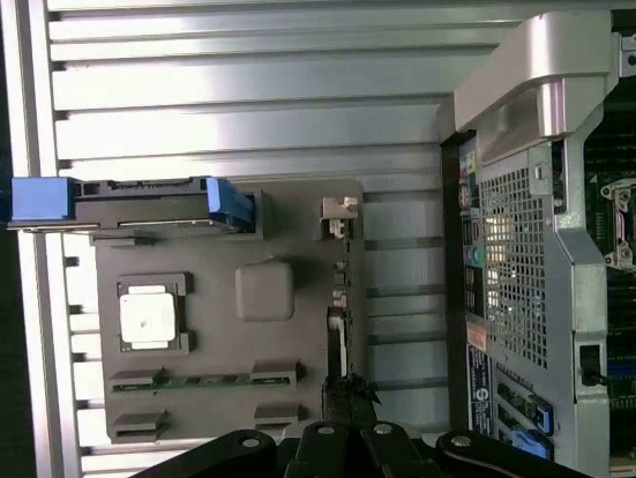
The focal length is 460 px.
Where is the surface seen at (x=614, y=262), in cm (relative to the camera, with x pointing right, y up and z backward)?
(24.2, -1.9, -36.1)

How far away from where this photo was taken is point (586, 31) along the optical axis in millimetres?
212

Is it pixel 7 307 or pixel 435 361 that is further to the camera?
pixel 7 307

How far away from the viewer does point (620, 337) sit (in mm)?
361

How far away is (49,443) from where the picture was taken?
37.6cm

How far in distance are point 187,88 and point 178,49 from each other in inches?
1.31

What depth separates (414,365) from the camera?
0.379 m

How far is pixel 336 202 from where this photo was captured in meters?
0.254

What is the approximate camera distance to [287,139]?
37.9cm

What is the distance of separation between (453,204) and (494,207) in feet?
0.207

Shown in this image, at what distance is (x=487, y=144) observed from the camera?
31.2 cm

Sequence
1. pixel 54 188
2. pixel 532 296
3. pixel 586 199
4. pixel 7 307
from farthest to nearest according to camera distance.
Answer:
pixel 7 307
pixel 586 199
pixel 532 296
pixel 54 188

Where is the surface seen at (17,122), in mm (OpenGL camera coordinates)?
(-246, 95, -378)

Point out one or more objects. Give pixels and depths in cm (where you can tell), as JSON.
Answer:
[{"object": "gpu", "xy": [338, 322], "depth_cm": 29.9}, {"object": "tray", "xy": [264, 240]}]

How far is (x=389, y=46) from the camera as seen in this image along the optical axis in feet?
1.247

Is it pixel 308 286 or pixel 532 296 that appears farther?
pixel 308 286

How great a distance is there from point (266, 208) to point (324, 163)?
0.066 metres

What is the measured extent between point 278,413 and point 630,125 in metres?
0.365
